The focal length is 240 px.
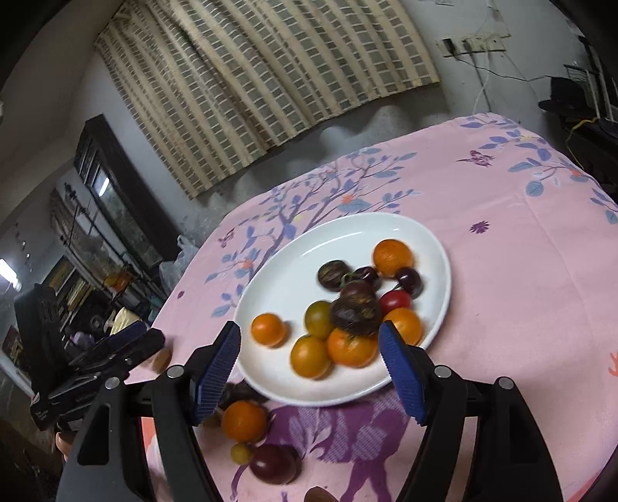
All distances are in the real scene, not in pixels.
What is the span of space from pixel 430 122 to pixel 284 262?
0.932 m

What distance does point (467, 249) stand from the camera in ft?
0.720

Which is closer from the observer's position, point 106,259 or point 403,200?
point 403,200

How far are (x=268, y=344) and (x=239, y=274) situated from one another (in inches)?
9.01

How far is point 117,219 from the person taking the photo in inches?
54.00

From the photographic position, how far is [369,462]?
131 mm

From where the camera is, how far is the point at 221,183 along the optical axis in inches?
49.16

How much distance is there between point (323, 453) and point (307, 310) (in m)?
0.139

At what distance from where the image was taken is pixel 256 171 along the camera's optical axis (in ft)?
3.786

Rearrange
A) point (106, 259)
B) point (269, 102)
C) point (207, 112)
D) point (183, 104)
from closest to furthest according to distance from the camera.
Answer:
point (269, 102), point (207, 112), point (183, 104), point (106, 259)

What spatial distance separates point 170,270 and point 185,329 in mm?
977

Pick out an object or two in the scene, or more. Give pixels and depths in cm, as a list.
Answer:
- plum (272, 463): 13.5 cm
- white plate (278, 293): 33.0 cm

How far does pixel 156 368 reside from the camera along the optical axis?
345 millimetres

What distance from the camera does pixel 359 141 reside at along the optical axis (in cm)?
94.7

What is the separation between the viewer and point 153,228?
1381mm

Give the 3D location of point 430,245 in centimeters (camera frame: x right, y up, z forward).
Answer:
(12.3, 1.9, 22.4)

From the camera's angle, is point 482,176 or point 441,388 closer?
point 441,388

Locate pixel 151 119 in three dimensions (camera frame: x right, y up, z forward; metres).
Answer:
(-0.910, 0.822, 0.952)
